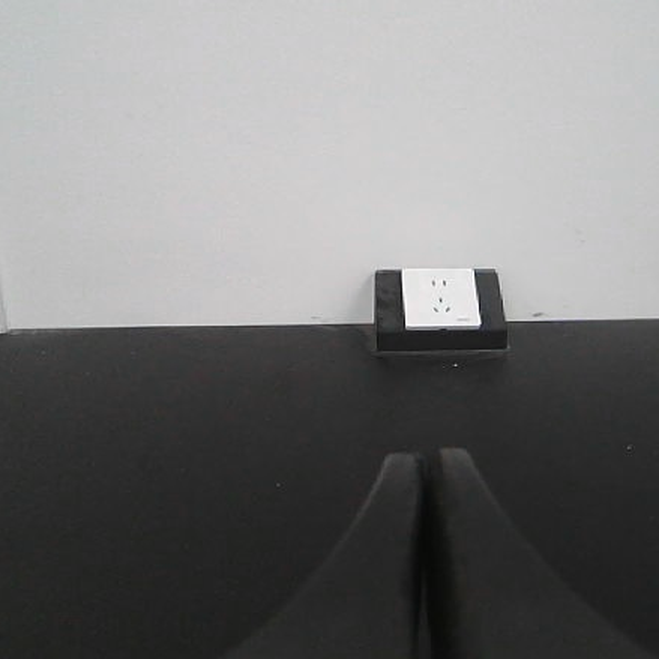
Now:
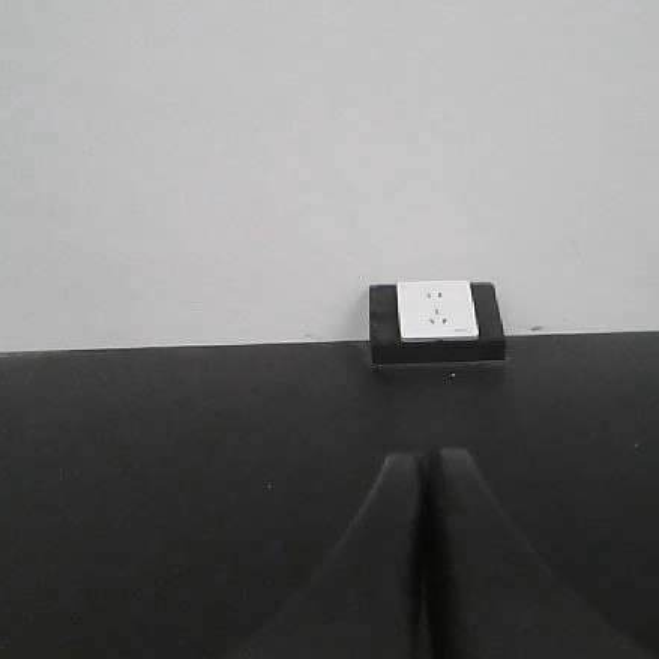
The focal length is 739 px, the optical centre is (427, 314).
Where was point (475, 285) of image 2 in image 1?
[478, 273]
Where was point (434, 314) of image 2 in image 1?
[438, 302]
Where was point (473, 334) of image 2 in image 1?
[476, 323]
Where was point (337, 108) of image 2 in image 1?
[344, 96]
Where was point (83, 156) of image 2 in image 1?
[91, 140]
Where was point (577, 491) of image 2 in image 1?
[571, 494]
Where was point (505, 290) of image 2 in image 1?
[507, 277]
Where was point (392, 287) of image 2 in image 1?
[397, 273]
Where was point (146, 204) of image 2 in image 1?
[154, 189]
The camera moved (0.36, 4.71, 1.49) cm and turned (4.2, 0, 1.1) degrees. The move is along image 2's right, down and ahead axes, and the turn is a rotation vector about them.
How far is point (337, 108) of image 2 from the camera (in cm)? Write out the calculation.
Match in image 1: (344, 96)
Lens distortion: small
With the camera's turn undone = (344, 96) rotated by (-4.2, 0, -1.1) degrees = (342, 155)
Disparity in y = 155 - 108 = 47 px
Pixels from centre = 155 - 314 = -159 px
Depth = (focal length * move down - pixels from centre * move ahead) / disparity = (739 * 4.71 - (-159) * 1.49) / 47 = (3480.69 - (-236.91)) / 47 = 3717.6 / 47 = 79.1 cm
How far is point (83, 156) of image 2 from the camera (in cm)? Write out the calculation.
Match in image 1: (91, 140)
Lens distortion: small
With the camera's turn undone = (91, 140) rotated by (-4.2, 0, -1.1) degrees = (93, 203)
Disparity in y = 203 - 156 = 47 px
Pixels from centre = 203 - 314 = -111 px
Depth = (focal length * move down - pixels from centre * move ahead) / disparity = (739 * 4.71 - (-111) * 1.49) / 47 = (3480.69 - (-165.39)) / 47 = 3646.08 / 47 = 77.6 cm
